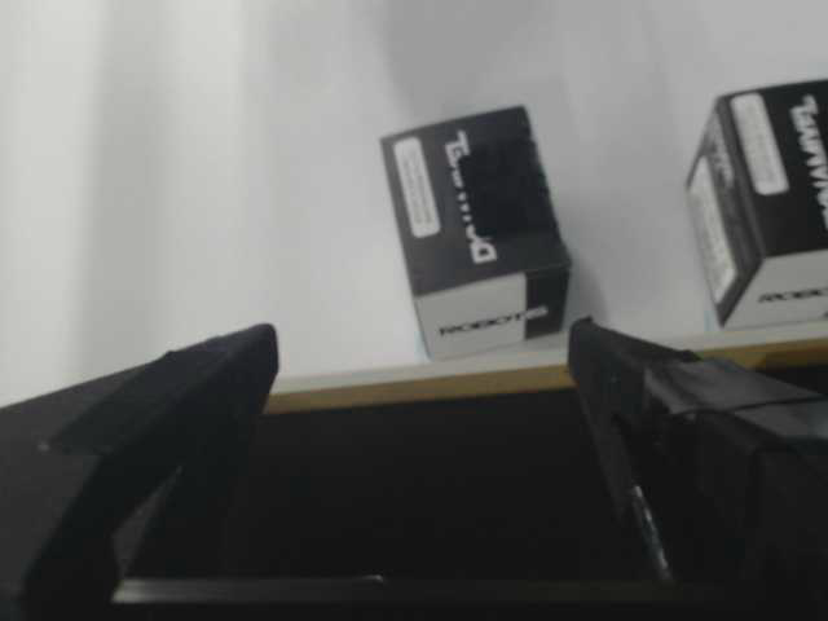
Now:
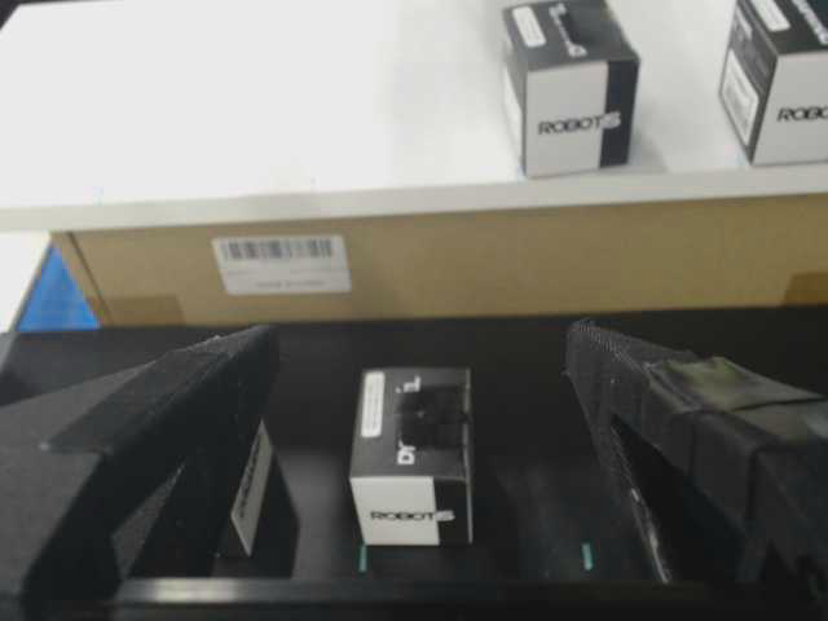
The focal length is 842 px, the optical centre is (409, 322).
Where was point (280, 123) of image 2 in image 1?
[112, 247]
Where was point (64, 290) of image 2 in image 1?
out of view
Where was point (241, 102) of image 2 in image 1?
[58, 205]
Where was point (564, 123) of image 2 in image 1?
[473, 324]
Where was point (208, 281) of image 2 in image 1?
hidden
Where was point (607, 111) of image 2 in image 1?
[529, 308]
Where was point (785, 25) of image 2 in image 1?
[782, 185]
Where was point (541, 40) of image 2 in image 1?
[434, 222]
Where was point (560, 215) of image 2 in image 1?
hidden
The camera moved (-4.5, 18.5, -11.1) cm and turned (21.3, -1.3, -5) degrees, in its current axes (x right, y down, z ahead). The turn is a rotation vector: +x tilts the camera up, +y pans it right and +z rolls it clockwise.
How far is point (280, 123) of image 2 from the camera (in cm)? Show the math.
Match in image 1: (112, 247)
Lens distortion: small
Without the rotation = (112, 247) rotated by (-21.3, 1.3, 5) degrees = (118, 540)
Disparity in y = 540 - 123 = 417 px
Pixels from centre = 540 - 322 = 218 px
Depth = (focal length × move down - pixels from centre × move ahead) / disparity = (842 × 18.5 - 218 × (-11.1)) / 417 = (15577 - (-2419.8)) / 417 = 17996.8 / 417 = 43.2 cm
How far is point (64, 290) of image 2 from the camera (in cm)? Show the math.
Match in image 1: out of view, so can't triangulate
Estimated depth ≈ 58.7 cm
